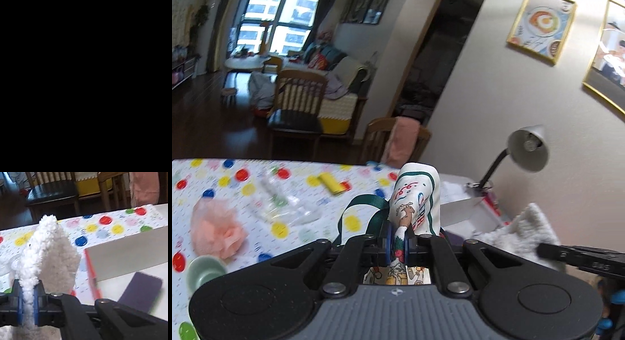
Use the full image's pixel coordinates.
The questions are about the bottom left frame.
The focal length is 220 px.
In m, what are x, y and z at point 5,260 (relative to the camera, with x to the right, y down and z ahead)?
(-0.225, 0.016, 0.608)

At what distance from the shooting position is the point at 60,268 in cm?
16.0

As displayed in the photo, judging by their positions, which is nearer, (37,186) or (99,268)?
(99,268)

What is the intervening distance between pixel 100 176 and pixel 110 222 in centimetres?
43.2

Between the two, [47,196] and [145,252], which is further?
[47,196]

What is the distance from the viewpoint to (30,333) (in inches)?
4.82

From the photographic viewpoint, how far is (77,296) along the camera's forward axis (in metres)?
0.480

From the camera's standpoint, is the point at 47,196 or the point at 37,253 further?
the point at 47,196

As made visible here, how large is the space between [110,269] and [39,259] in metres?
0.342

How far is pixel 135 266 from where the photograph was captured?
19.06 inches

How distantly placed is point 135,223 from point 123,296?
29.3 centimetres

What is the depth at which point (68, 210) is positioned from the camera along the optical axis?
6.782ft

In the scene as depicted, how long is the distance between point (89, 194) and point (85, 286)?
164.0 centimetres

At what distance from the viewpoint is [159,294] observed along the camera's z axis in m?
0.446

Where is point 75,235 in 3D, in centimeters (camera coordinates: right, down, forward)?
(-2.5, -6.1, 64.9)

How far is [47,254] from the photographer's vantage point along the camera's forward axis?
0.490 ft

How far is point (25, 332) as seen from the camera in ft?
0.400
